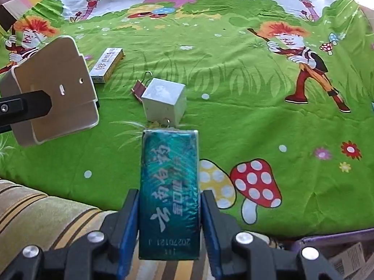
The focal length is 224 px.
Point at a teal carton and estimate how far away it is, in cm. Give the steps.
Location: (170, 194)
Edge pixels: (139, 194), (200, 194)
Apparent size = 200 − 139 = 61 px
Actual size ≈ 2.9 cm
Depth = focal length × actual size ÷ apparent size = 224 × 2.9 ÷ 61 = 10.6 cm
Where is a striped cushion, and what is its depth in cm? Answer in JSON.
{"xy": [23, 219], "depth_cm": 14.9}
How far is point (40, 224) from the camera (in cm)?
14.9
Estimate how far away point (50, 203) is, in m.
0.18
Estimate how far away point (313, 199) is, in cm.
19.8
